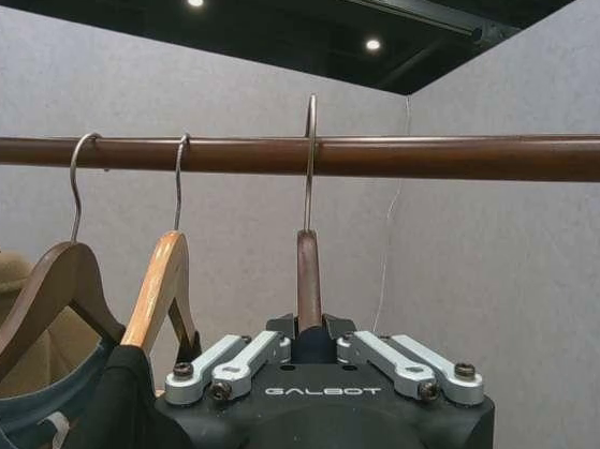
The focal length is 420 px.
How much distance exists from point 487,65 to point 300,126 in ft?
3.02

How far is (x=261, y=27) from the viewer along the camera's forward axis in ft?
10.94

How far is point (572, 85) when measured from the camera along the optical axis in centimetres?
107.3

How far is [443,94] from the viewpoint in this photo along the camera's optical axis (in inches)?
56.21

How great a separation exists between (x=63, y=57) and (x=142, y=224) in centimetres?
78.4

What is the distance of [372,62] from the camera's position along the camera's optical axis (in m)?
3.53

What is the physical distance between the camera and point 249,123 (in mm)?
1954

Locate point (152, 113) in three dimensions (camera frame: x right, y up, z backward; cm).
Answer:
(-65.0, 49.4, -183.5)

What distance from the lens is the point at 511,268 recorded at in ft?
3.78

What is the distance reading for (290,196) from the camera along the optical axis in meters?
2.02

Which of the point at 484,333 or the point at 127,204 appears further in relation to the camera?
the point at 127,204

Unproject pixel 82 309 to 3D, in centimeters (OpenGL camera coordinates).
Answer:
(-17.3, -6.7, -32.5)

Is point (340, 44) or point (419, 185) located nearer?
point (419, 185)

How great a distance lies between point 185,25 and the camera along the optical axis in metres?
3.21

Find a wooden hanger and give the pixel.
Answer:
[308,277]

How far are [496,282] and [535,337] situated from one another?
17.3 centimetres

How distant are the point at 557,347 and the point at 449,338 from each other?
320 millimetres

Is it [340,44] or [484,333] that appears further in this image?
[340,44]
